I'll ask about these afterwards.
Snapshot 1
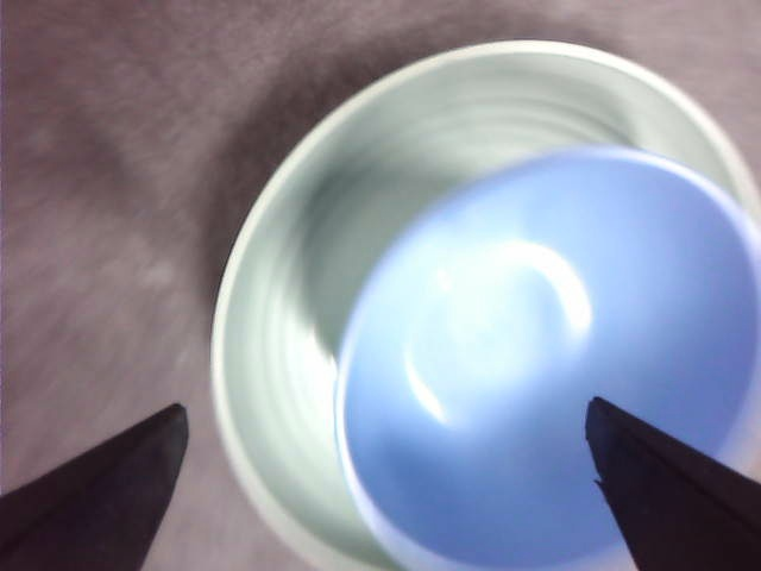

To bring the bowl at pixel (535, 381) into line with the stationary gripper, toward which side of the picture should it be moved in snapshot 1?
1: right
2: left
2
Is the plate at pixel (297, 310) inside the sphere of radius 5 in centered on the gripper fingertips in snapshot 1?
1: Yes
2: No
1
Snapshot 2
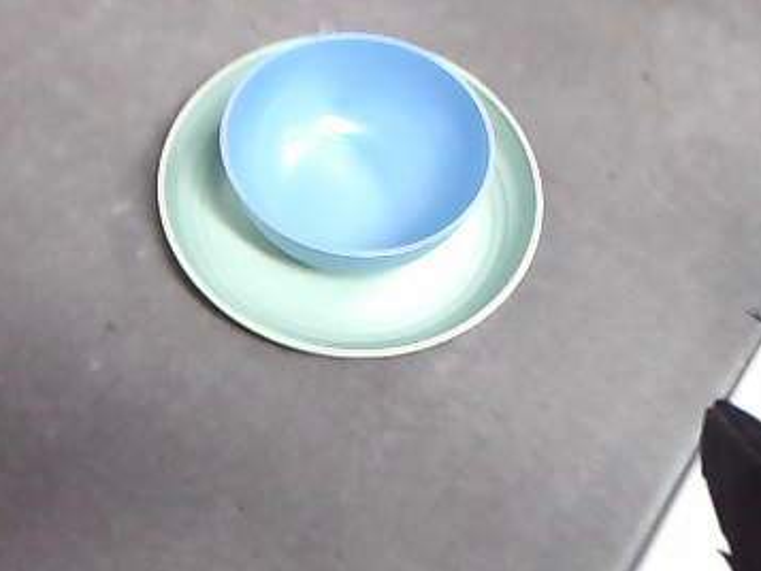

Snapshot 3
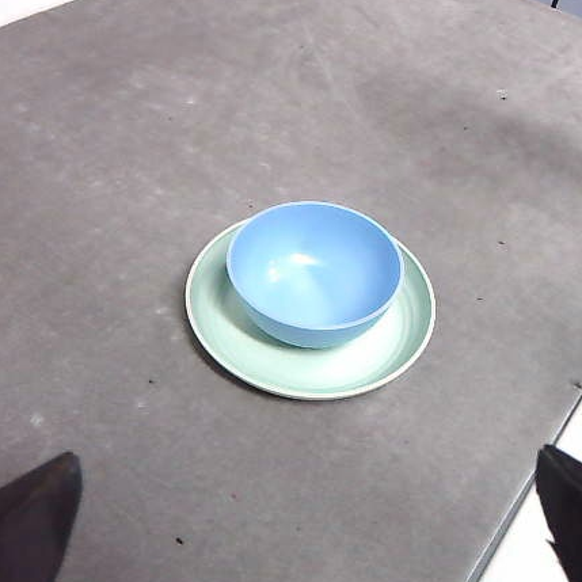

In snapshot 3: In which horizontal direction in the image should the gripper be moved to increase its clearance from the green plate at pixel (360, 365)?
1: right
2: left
2
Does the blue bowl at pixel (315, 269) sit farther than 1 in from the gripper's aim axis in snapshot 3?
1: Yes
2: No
1
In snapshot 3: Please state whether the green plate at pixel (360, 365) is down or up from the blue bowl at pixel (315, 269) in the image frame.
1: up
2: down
2
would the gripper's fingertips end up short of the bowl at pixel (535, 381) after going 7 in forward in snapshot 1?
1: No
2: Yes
1
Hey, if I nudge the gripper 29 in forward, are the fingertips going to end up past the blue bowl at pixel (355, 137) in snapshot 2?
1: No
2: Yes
2
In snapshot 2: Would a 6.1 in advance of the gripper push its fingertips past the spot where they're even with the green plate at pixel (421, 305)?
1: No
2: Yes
1
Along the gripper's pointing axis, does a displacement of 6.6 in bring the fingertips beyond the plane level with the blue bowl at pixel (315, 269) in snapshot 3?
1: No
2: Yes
1
